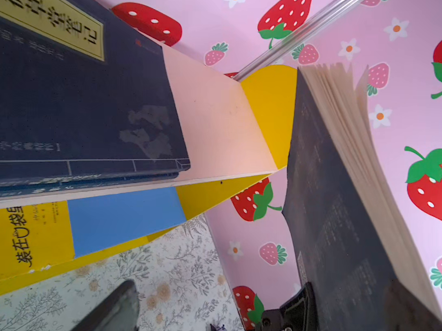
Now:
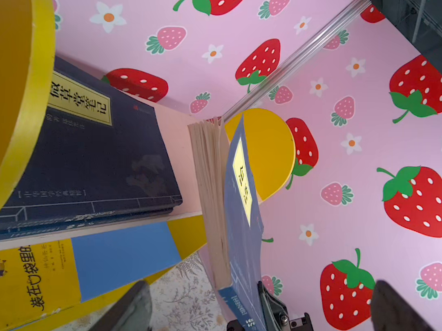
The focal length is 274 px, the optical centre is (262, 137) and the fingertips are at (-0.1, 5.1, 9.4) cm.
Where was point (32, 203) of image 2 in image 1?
out of view
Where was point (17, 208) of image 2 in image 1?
out of view
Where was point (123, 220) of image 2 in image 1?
[114, 184]
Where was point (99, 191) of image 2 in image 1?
[80, 147]
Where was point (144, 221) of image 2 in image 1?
[144, 186]
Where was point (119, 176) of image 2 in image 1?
[110, 129]
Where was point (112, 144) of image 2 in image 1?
[102, 85]
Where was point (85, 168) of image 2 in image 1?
[62, 115]
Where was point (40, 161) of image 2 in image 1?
out of view
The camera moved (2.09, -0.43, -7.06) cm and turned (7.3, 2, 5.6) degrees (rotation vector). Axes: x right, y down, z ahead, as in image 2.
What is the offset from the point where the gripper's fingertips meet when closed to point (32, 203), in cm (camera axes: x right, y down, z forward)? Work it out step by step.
In image 1: out of view, so can't triangulate
Depth: about 19.7 cm
Right of the camera: about -16.6 cm
Down from the camera: about 4.4 cm
Offset = (right, down, depth) - fingertips = (-16.6, 4.4, 19.7) - (-0.1, 5.1, 9.4) = (-16.5, -0.7, 10.3) cm
Would the fingertips close on that exact spot? no
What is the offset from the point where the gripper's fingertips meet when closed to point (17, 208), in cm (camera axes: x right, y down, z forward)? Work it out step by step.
In image 1: out of view, so can't triangulate
Depth: about 18.6 cm
Right of the camera: about -16.7 cm
Down from the camera: about 4.4 cm
Offset = (right, down, depth) - fingertips = (-16.7, 4.4, 18.6) - (-0.1, 5.1, 9.4) = (-16.6, -0.7, 9.2) cm
Would the fingertips close on that exact spot? no
